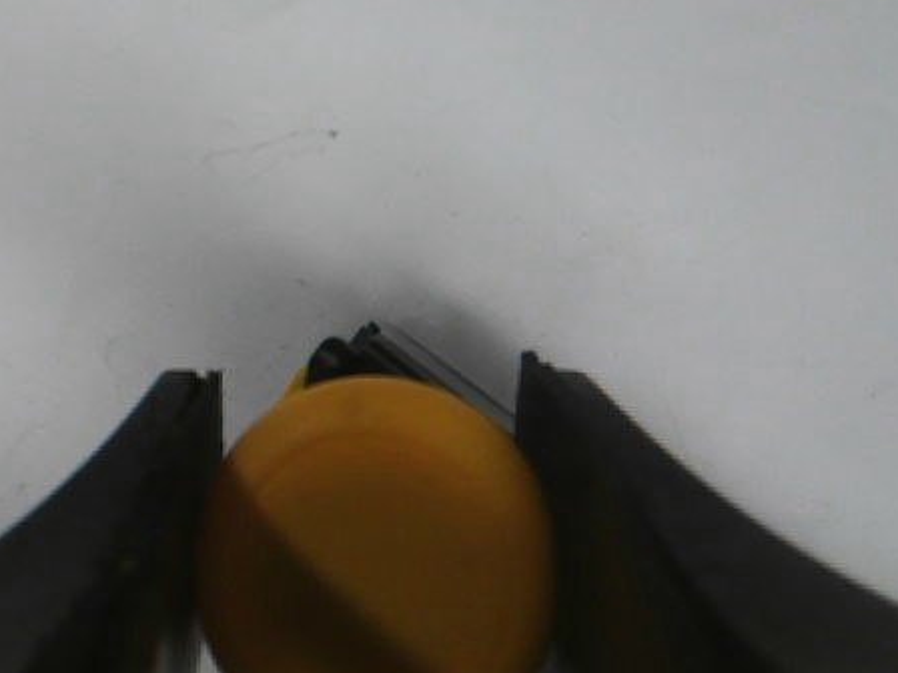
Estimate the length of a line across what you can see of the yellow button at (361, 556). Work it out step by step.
Actual size: about 3.7 cm
Endpoints: (201, 556), (550, 556)
Apparent size = 550 - 201 = 349 px
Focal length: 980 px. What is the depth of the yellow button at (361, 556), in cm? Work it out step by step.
Distance = focal length * actual size / apparent size = 980 * 3.7 / 349 = 10.4 cm
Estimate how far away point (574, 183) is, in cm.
17.9
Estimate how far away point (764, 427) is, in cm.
17.8
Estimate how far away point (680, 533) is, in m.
0.083
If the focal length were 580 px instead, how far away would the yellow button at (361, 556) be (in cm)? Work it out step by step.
Distance = focal length * actual size / apparent size = 580 * 3.7 / 349 = 6.1 cm
